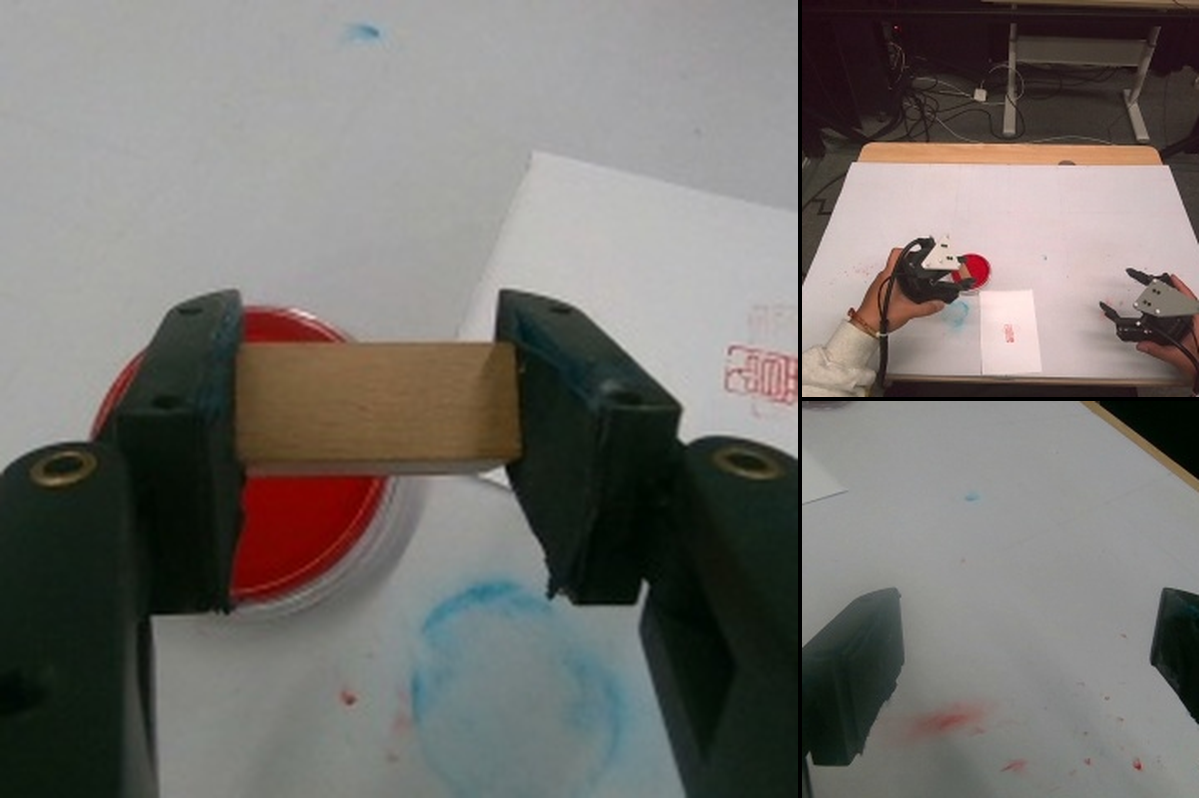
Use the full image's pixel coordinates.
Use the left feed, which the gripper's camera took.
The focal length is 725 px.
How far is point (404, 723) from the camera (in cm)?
16.1
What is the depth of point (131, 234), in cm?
22.4
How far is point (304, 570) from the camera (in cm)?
16.3
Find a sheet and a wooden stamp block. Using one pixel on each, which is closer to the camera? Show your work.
Sheet: at (773, 251), depth ≈ 19.3 cm
Wooden stamp block: at (377, 407), depth ≈ 10.0 cm
Depths: 10.0 < 19.3
Answer: wooden stamp block
